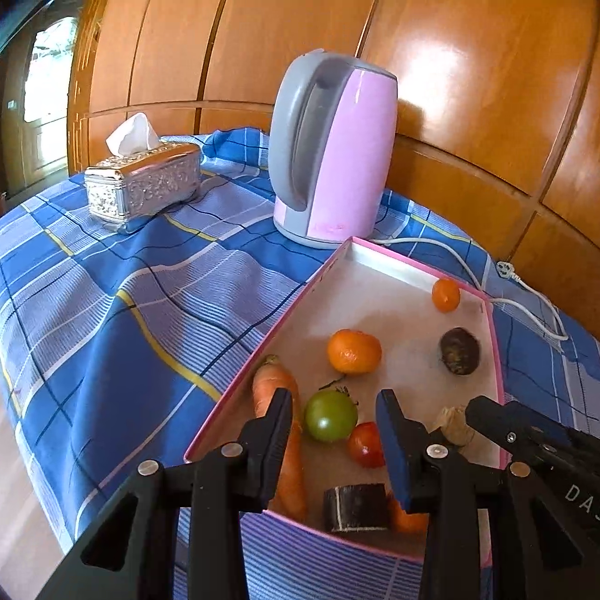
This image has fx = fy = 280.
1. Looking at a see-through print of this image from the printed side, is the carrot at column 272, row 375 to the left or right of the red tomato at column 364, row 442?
left
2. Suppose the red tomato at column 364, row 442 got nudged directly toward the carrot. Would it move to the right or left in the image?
left
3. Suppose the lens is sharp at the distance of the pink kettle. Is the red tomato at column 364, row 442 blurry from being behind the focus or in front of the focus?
in front of the focus
